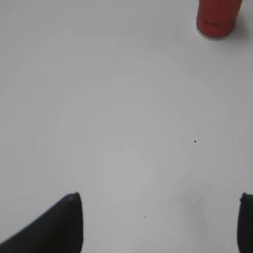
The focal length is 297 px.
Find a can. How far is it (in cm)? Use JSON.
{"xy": [218, 17], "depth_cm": 40.1}
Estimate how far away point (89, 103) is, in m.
0.38
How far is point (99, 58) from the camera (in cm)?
41.1
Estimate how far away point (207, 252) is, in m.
0.30
